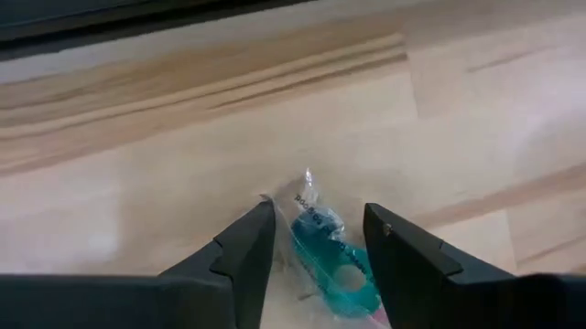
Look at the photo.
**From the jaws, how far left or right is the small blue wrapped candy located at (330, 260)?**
Right by 2 mm

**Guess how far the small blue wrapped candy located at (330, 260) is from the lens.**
101 mm

